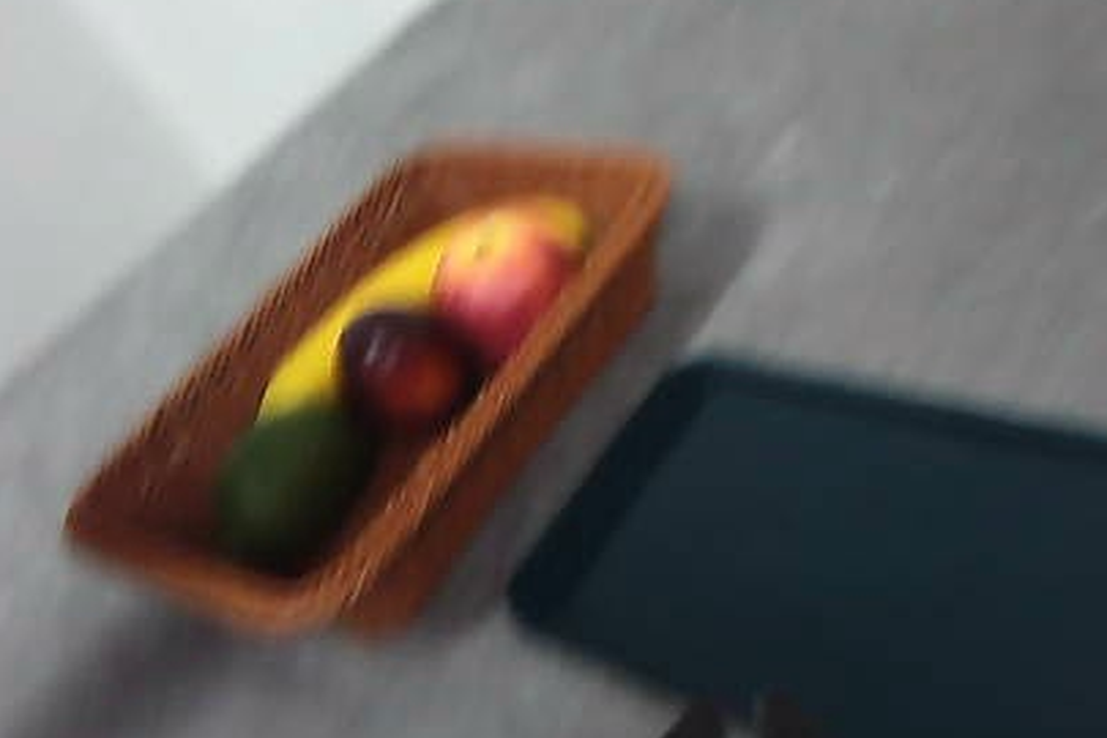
Would it be wrong to call the red apple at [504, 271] the smaller one compared with the wicker basket at [146, 512]? No.
Would it be a mistake to say the wicker basket at [146, 512] is bigger than the avocado? No.
In a left-right mirrored copy of the photo, which side of the red apple is the avocado on, left or right? Right.
From the camera's angle, does the red apple head right if it's pushed at the avocado? No.
